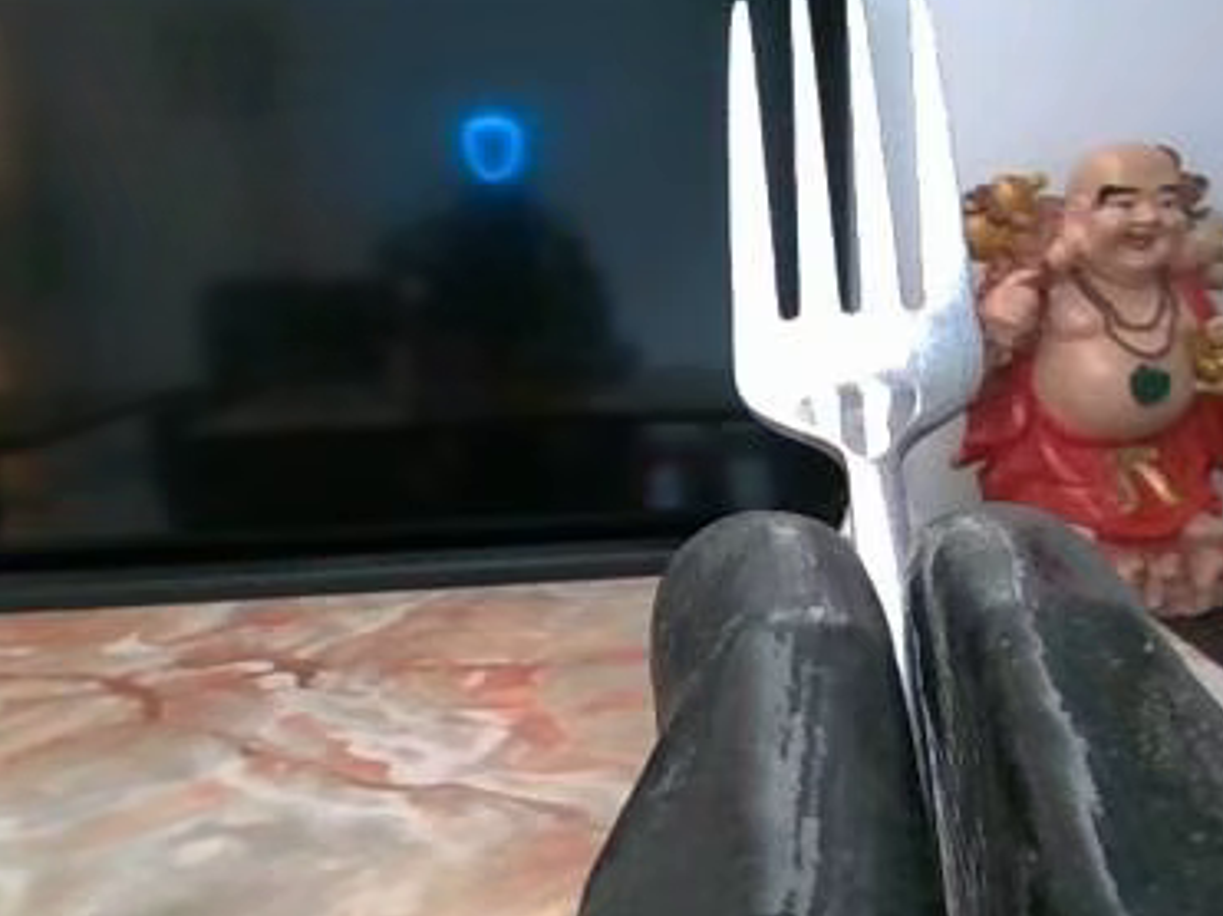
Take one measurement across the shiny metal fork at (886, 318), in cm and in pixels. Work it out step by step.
Actual size: about 2.3 cm
Opposite edges: (735, 333), (971, 310)
Apparent size = sqrt((971 - 735)^2 + (333 - 310)^2) = 237 px
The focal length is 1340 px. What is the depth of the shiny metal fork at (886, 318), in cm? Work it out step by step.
Depth = focal length * actual size / apparent size = 1340 * 2.3 / 237 = 13.0 cm
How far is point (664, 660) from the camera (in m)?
0.089
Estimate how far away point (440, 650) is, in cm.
80.6
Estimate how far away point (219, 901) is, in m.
0.512
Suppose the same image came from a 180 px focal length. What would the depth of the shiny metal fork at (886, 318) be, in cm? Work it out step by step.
Depth = focal length * actual size / apparent size = 180 * 2.3 / 237 = 1.7 cm
